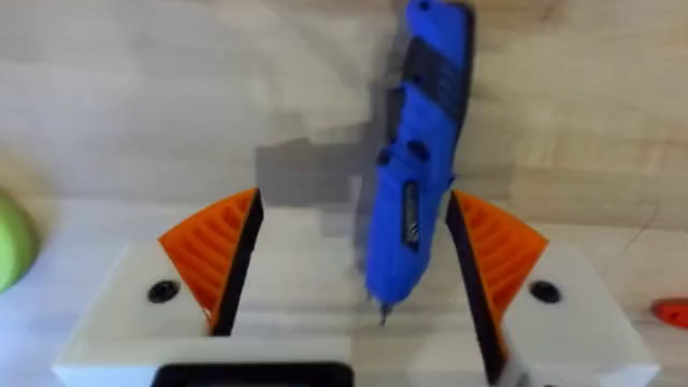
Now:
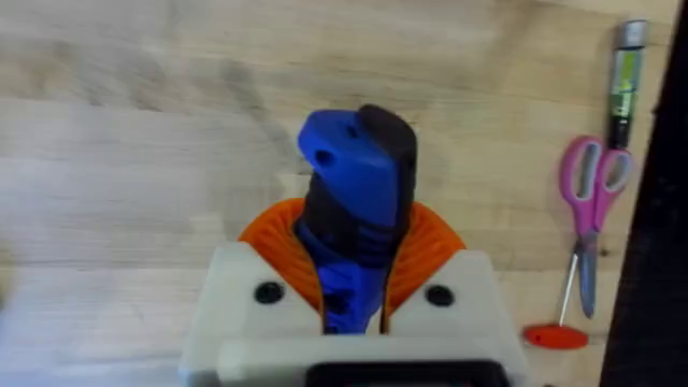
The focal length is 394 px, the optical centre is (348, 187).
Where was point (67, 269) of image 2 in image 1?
[110, 203]
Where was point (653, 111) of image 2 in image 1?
out of view
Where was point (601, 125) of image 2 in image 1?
out of view
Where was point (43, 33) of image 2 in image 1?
out of view
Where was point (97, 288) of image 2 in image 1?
[144, 226]
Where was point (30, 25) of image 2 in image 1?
out of view
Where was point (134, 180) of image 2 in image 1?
[178, 97]
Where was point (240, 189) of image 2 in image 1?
[305, 112]
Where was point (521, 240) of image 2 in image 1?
[673, 189]
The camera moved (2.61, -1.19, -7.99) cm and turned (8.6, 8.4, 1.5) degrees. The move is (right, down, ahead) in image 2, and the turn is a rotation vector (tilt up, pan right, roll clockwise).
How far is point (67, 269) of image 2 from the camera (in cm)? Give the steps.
Match in image 1: (110, 203)
Lens distortion: small
With the camera's turn undone = (110, 203) rotated by (-8.6, -8.4, -1.5) degrees = (18, 276)
Parallax in x = 18 - 67 = -49 px
Pixels from centre = 18 - 348 = -330 px
Depth = (focal length * move right - pixels from centre * move ahead) / parallax = (394 * 2.61 - (-330) * (-7.99)) / (-49) = (1028.34 - 2636.7) / (-49) = -1608.36 / (-49) = 32.8 cm
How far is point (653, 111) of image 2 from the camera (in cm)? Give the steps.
Match in image 1: out of view, so can't triangulate
Depth by eye ~ 43.3 cm
